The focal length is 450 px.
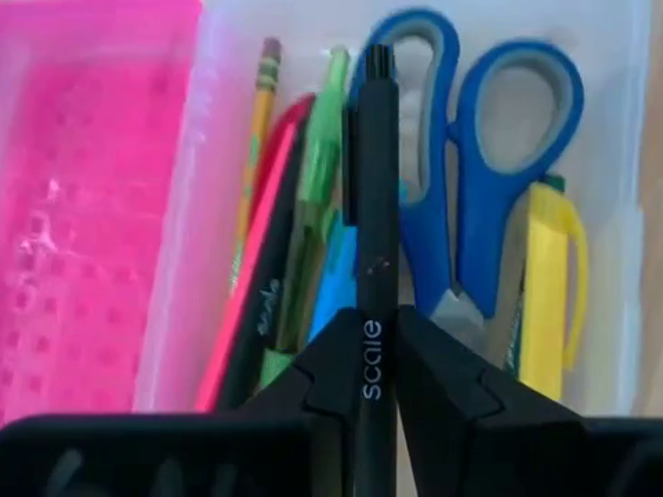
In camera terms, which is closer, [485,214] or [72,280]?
[485,214]

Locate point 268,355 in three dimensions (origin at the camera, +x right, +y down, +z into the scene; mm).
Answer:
(-20, 34, 144)

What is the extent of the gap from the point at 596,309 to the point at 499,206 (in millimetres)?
45

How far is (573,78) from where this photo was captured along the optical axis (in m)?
0.138

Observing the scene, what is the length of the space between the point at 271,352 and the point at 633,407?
11.2cm

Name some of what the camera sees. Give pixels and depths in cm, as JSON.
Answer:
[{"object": "black pen", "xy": [375, 207], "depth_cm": 10.1}]

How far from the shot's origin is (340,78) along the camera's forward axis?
0.142 m

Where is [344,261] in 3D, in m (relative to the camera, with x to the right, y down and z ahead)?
(0.004, 0.004, 0.132)

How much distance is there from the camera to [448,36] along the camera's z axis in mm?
144

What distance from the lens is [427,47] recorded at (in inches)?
5.94

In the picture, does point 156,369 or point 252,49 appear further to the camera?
point 252,49

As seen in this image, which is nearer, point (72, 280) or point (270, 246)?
point (270, 246)

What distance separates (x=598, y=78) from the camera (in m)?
0.147

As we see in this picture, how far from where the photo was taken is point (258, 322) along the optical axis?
143 millimetres

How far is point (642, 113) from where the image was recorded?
141 mm

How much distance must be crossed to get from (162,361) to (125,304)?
0.188ft

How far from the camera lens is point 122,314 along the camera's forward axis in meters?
0.183

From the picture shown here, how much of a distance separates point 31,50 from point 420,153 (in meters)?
0.185
